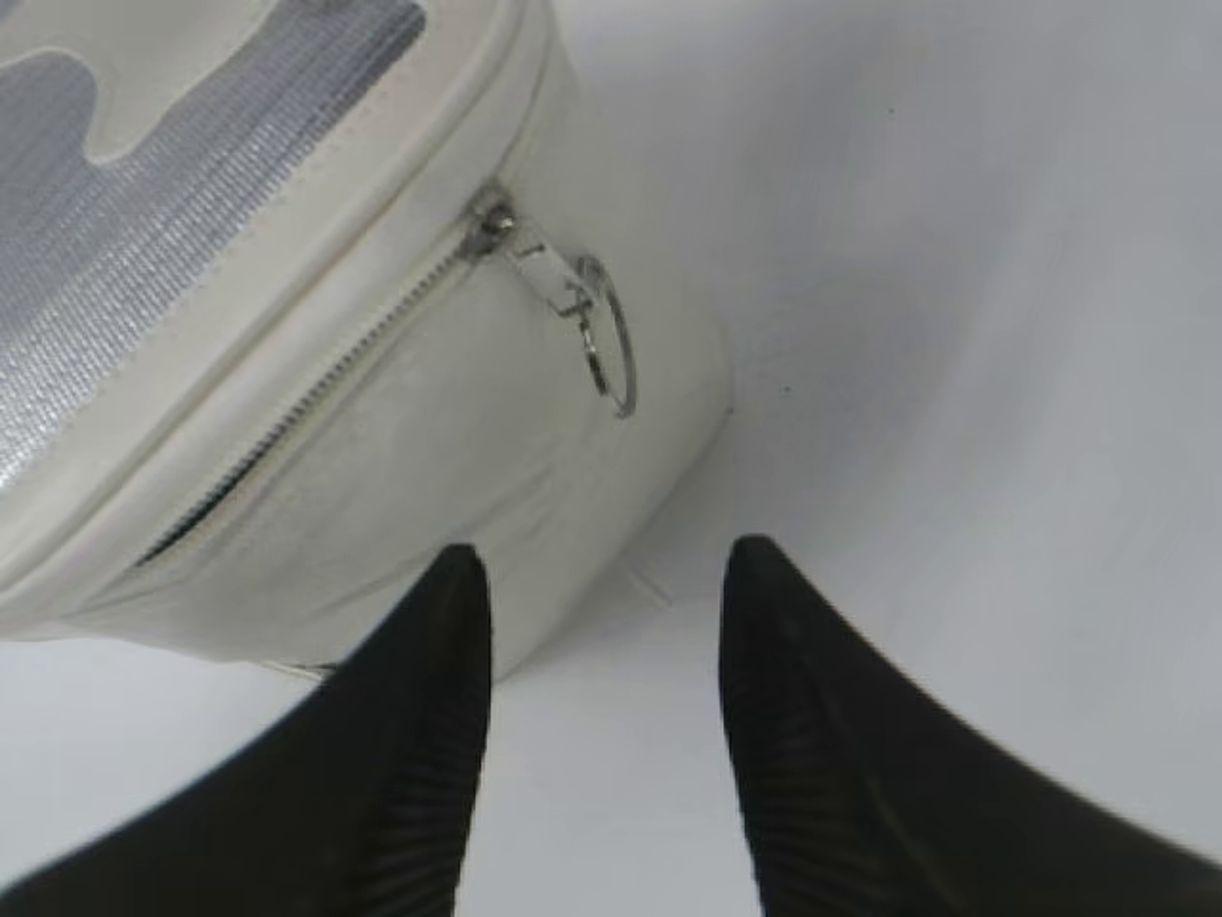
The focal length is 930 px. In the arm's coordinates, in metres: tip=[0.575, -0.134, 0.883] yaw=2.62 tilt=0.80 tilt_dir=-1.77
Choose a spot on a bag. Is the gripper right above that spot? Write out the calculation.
Bag: pixel (346, 314)
Where the gripper would land: (742, 671)
Offset right in the image: about -0.036 m
Offset up in the image: about 0.044 m
Image right, in the arm's axes = (cos(yaw), sin(yaw)) = (cos(2.62), sin(2.62)) = (-0.867, 0.498)
Image up, in the arm's axes = (-sin(yaw), cos(yaw)) = (-0.498, -0.867)
Move = offset right * image right + offset up * image up = -0.036 * (-0.867, 0.498) + 0.044 * (-0.498, -0.867) = (0.009, -0.056) m
Goal = tip + move = (0.575, -0.134) + (0.009, -0.056) = (0.584, -0.190) m
Distance to move = sqrt(0.009^2 + (-0.056)^2) = 0.057 m
Lined up (within 0.02 m)? 0.057 >= 0.02, so no
